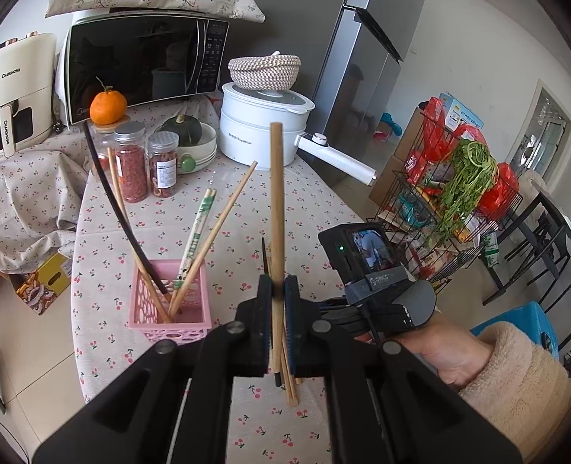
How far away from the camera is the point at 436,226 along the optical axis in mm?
435

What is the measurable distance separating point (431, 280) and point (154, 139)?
708mm

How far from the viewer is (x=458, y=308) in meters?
0.936

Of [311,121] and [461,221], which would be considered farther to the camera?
[311,121]

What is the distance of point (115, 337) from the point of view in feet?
0.686

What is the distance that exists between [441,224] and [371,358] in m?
0.456

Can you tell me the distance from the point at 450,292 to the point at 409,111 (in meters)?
2.175

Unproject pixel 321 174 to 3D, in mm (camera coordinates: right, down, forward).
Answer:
(149, -234, 915)

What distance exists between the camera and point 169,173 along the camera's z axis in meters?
0.371

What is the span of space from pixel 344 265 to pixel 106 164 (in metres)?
0.509

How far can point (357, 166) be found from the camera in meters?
0.493

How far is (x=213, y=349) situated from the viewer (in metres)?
0.066

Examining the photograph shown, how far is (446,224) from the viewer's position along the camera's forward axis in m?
0.393

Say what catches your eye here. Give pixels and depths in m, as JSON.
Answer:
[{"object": "microwave door", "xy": [139, 62], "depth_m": 0.340}, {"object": "pink basket", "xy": [170, 311], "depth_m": 0.216}, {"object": "wooden chopstick", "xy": [276, 199], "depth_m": 0.124}]

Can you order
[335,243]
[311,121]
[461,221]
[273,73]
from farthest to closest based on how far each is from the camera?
[311,121] > [273,73] > [461,221] > [335,243]

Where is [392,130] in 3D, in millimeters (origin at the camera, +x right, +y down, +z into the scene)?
(1258, -1158, 2263)

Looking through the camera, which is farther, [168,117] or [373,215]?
[373,215]

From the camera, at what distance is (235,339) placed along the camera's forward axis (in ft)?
0.241
